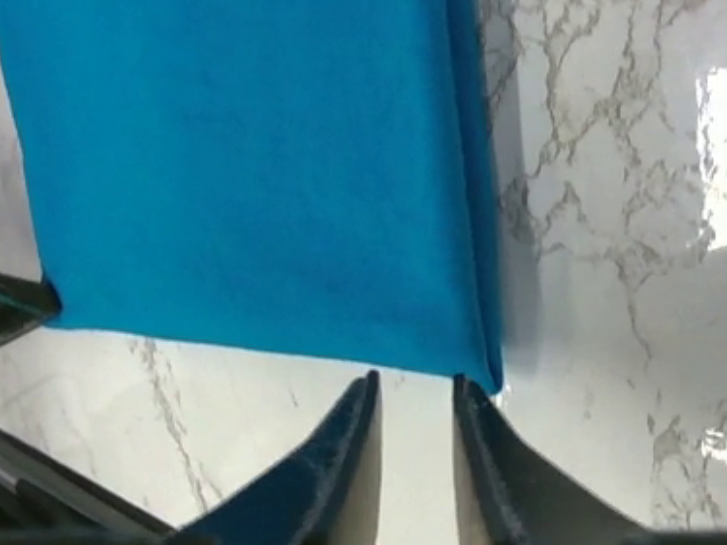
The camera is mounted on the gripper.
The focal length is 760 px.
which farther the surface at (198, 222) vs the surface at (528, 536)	The surface at (198, 222)
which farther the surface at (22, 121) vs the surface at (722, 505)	The surface at (22, 121)
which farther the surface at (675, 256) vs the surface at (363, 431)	The surface at (675, 256)
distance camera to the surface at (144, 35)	23.8 centimetres
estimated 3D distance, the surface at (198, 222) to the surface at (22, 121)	11.3 centimetres
